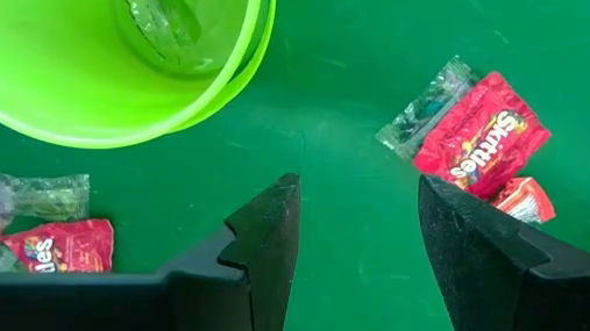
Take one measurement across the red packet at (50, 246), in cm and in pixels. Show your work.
True size ≈ 7.6 cm
Edge pixels: (7, 246), (113, 246)
Size in the image = 113 − 7 = 106 px
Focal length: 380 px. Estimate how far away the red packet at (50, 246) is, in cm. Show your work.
Distance = focal length × true size / size in the image = 380 × 7.6 / 106 = 27.2 cm
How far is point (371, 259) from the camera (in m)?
0.294
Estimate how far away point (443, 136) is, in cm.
26.3
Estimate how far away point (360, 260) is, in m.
0.294
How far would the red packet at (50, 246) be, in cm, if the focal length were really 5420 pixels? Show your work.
Distance = focal length × true size / size in the image = 5420 × 7.6 / 106 = 388.6 cm
